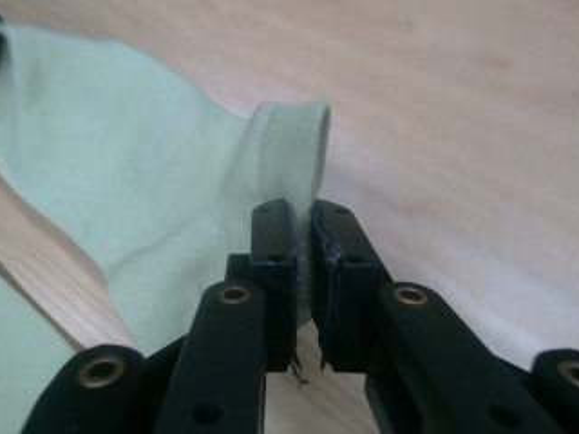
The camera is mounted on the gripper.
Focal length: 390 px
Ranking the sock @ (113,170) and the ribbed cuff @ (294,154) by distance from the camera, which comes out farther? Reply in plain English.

Farther: the sock

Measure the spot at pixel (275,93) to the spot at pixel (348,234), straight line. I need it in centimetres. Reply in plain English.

Roughly 12.7 cm.

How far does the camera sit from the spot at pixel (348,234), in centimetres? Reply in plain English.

The depth is 8.8 cm.

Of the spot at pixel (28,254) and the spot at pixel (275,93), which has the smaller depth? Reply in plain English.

The spot at pixel (28,254), it seems.

